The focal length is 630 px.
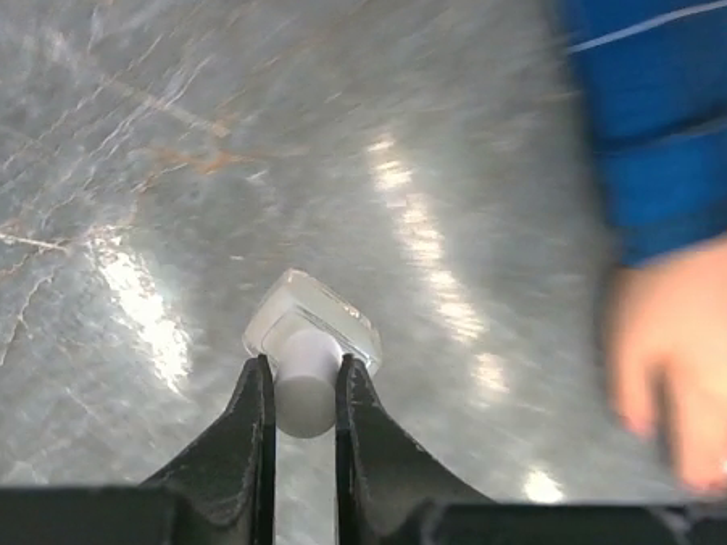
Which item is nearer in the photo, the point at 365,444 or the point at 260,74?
the point at 365,444

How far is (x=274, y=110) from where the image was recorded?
28.9 centimetres

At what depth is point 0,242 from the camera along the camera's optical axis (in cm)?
27.4

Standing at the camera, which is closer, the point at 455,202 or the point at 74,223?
the point at 74,223

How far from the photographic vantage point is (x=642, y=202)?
0.284m

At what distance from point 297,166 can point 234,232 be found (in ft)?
0.140

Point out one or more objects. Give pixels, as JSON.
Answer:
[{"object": "small clear bottle", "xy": [313, 323]}]

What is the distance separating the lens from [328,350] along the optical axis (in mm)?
151

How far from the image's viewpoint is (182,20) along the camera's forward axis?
10.78 inches

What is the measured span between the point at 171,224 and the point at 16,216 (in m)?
0.068

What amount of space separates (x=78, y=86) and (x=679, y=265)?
287mm

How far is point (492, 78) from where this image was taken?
309mm

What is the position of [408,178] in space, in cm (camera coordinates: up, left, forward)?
(4.5, -2.1, 30.9)

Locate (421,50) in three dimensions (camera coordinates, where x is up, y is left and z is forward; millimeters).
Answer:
(103, -27, 299)

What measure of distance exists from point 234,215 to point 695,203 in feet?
0.677

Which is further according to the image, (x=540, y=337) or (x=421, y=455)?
(x=540, y=337)

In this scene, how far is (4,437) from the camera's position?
28.9 centimetres

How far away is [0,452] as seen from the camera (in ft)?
0.951
